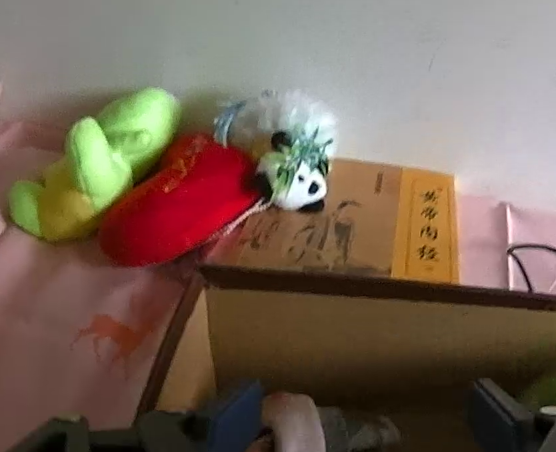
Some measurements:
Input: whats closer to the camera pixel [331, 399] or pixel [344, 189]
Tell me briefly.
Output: Pixel [331, 399] sits closer.
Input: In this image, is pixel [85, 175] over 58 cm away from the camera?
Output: no
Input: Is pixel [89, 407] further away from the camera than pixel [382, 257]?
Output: no
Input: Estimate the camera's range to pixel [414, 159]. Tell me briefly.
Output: 48.8 cm, roughly.
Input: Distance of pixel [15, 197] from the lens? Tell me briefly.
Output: About 41.8 cm from the camera.
